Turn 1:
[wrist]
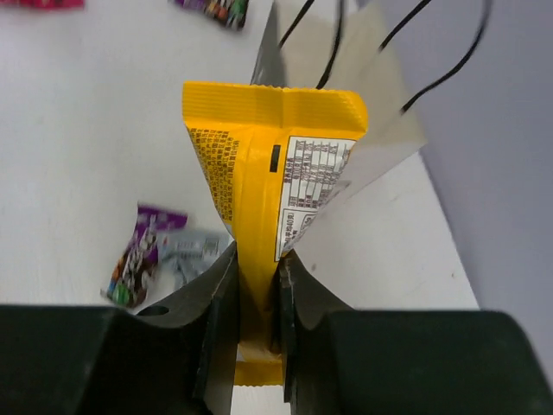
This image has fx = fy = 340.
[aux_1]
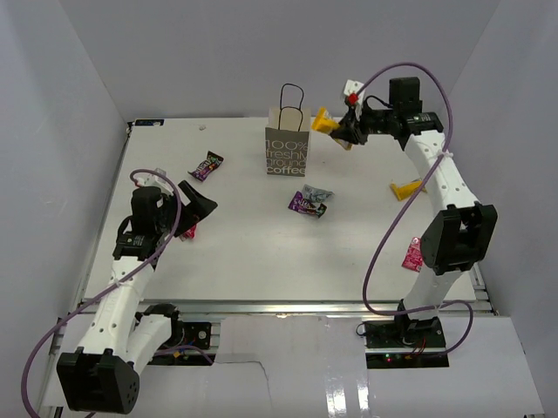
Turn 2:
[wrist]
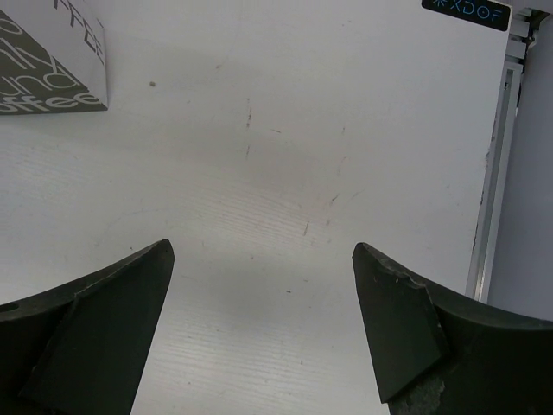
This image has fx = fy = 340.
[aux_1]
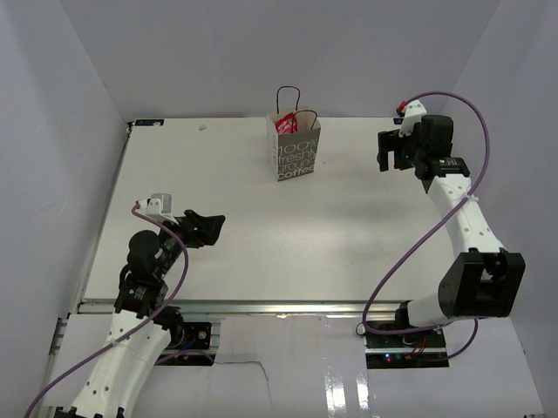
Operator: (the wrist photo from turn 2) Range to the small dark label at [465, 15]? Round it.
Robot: about 40 centimeters
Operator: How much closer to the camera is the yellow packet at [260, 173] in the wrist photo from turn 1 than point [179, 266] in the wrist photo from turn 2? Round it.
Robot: 24 centimeters
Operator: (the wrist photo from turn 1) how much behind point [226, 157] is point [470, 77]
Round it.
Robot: about 31 centimeters
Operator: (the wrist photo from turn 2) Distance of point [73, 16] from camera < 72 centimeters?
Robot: yes
